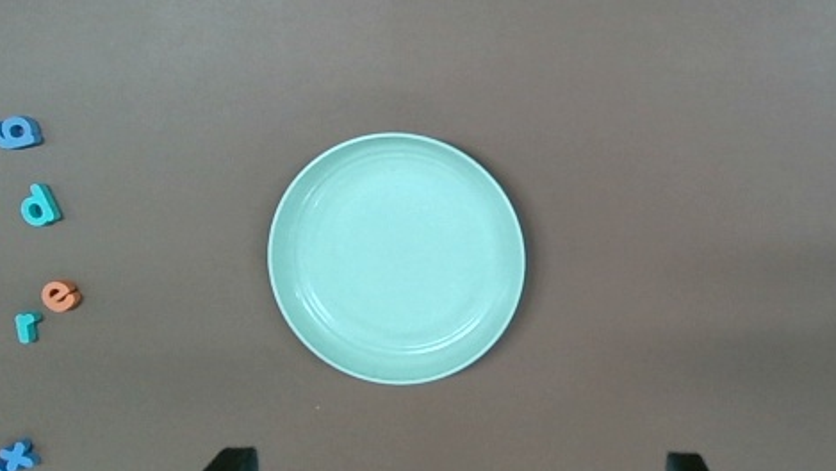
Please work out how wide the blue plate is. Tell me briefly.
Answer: I'd say 19.9 centimeters.
